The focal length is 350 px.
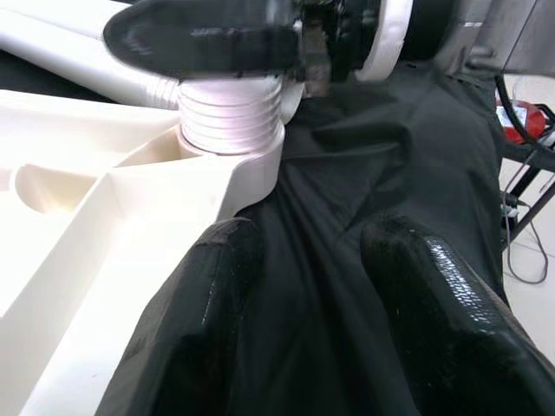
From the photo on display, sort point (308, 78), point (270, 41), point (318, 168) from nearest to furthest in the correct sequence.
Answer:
1. point (270, 41)
2. point (308, 78)
3. point (318, 168)

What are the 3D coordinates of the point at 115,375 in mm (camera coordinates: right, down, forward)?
(-28, 29, 60)

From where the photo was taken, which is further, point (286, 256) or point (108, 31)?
point (286, 256)

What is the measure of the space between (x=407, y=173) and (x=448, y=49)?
9.4cm

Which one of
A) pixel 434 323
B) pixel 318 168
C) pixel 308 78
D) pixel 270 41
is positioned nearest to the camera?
pixel 434 323

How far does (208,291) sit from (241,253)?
20 millimetres

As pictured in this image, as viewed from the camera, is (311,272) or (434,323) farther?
(311,272)

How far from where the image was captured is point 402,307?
0.242ft

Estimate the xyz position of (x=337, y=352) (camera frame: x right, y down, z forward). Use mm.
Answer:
(21, 56, 136)

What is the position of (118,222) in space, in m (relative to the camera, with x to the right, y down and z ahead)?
(-0.077, 0.007, 0.164)

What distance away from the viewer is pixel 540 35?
5.04 inches

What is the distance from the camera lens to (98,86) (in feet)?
0.734

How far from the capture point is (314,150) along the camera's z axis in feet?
0.780

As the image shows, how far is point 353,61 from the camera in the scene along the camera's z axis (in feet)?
0.459

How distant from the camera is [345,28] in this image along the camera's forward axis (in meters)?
0.129

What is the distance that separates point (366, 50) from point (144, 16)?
0.080 m

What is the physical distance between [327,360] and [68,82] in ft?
0.805

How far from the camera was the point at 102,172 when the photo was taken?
6.21 inches

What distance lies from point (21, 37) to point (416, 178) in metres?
0.283

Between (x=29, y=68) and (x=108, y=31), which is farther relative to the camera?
(x=29, y=68)

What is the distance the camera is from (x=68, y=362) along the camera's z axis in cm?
12.1

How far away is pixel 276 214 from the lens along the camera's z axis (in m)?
0.190

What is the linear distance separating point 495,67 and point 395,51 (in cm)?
4.1
